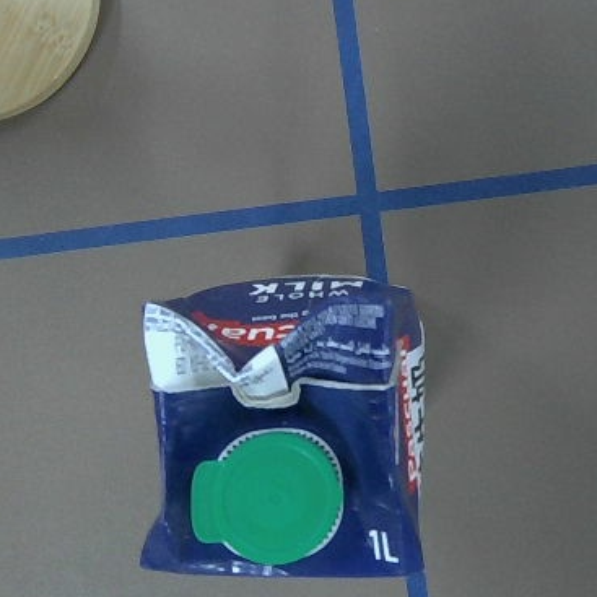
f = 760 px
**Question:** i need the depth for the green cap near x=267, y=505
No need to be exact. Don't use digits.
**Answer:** One hundred eighty-four millimetres

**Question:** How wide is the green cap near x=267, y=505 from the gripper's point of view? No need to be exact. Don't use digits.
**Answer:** Thirty-seven millimetres

